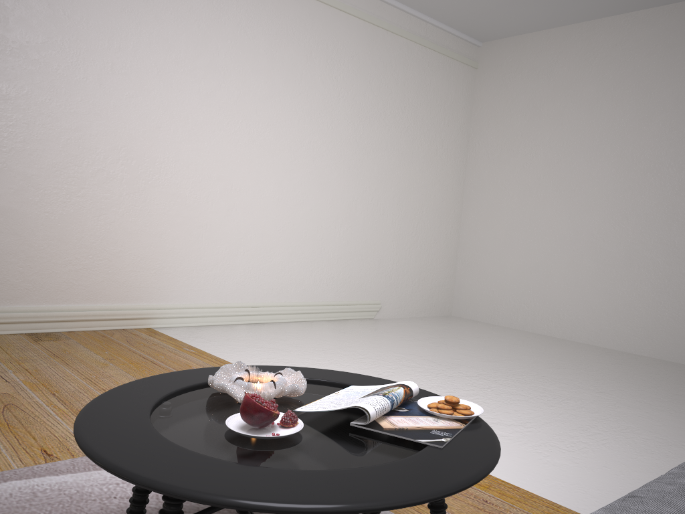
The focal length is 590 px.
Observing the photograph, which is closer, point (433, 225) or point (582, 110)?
point (582, 110)

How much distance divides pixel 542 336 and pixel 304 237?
264 cm

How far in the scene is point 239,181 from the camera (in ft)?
16.2

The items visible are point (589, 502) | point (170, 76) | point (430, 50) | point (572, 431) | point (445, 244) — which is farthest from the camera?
point (445, 244)

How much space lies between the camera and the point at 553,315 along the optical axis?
6.11m

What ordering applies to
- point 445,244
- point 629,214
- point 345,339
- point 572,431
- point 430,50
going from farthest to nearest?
point 445,244, point 430,50, point 629,214, point 345,339, point 572,431

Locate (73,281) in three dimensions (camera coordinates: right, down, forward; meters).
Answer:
(-2.04, 0.17, 4.13)

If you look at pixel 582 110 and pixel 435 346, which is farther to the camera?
pixel 582 110

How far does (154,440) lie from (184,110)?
12.7 feet

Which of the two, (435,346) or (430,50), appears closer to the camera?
(435,346)

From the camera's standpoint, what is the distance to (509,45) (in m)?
6.63

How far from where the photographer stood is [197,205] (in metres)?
4.71

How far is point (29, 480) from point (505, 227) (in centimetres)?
548

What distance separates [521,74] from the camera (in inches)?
256

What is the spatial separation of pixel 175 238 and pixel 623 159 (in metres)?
4.15

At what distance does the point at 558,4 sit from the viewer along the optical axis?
563cm

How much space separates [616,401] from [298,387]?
2819mm

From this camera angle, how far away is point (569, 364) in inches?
185

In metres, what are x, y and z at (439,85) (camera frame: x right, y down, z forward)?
(0.81, -1.90, 6.54)

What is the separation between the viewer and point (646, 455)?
2696mm

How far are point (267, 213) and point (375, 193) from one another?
1.32 meters

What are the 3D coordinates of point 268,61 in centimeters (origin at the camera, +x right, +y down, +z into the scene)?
(-83, -167, 503)

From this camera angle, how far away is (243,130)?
4926 millimetres
